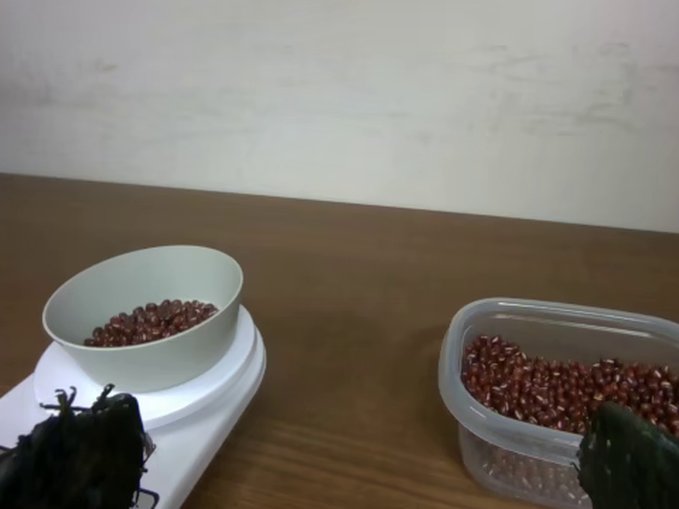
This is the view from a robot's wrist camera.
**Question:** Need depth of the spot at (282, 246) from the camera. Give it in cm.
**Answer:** roughly 54.3 centimeters

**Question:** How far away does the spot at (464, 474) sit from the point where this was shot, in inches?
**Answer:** roughly 10.7 inches

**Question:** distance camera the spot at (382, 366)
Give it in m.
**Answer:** roughly 0.359 meters

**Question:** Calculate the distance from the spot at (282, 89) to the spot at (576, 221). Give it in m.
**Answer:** roughly 0.419 meters

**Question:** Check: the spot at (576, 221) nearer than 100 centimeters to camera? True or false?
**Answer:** true

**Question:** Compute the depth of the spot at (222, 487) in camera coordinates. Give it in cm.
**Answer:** roughly 27.5 centimeters

